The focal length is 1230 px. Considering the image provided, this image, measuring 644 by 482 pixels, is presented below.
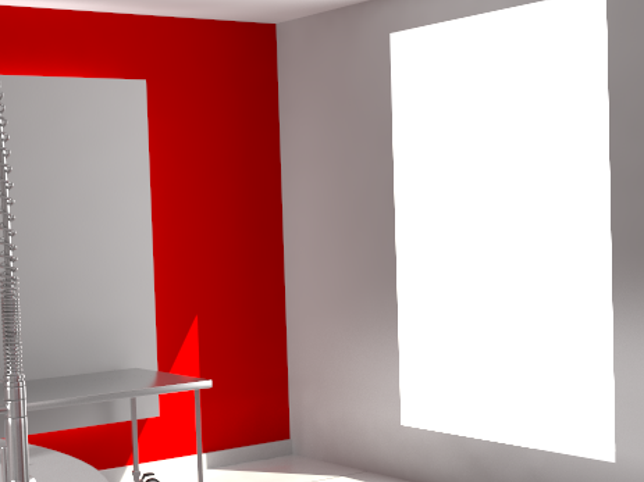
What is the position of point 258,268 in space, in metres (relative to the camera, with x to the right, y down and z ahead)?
(-0.38, 0.17, 7.34)

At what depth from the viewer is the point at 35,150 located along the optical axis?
6.11 metres

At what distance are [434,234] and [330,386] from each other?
1095 mm

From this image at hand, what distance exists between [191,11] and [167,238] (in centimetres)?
127

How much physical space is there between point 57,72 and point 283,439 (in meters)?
2.59

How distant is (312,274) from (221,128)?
100 centimetres

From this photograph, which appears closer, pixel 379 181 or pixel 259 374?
pixel 379 181

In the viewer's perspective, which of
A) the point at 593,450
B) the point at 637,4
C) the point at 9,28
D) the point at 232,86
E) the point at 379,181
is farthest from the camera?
the point at 232,86

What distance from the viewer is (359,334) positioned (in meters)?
6.94

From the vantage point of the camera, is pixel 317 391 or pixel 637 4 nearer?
pixel 637 4

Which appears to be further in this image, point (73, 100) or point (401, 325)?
point (401, 325)

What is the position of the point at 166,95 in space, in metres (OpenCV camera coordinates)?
(-0.88, -0.82, 6.94)

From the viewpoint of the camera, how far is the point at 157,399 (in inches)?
258

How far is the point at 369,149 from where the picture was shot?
6817mm

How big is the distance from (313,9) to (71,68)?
1.40 metres

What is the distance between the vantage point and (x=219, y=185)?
7.17 metres

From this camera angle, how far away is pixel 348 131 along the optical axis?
695 centimetres

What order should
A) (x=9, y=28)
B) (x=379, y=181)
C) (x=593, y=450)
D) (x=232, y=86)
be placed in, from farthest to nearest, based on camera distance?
(x=232, y=86) > (x=379, y=181) > (x=9, y=28) > (x=593, y=450)

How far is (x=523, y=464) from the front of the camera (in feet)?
19.8

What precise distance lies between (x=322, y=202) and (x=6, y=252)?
16.4ft

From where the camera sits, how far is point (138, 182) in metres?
6.48

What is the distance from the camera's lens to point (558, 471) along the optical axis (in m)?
5.87

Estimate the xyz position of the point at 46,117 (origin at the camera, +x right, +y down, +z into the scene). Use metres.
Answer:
(-1.39, -0.63, 6.15)
